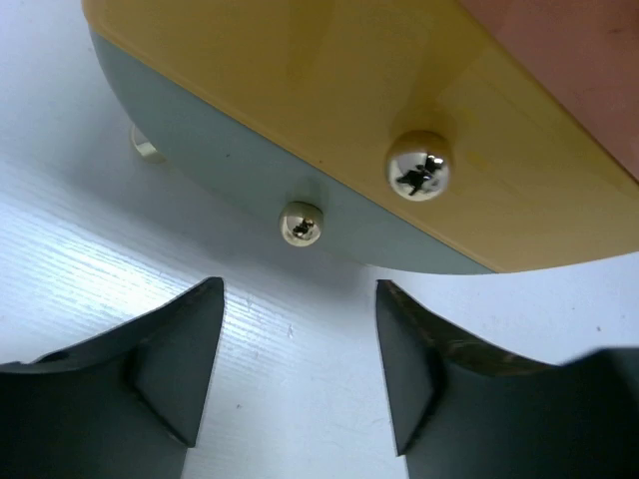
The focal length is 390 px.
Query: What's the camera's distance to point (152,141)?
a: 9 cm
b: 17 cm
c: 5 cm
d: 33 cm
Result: b
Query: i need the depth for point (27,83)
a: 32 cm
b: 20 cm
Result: b
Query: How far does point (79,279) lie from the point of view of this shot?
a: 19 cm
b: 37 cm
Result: a
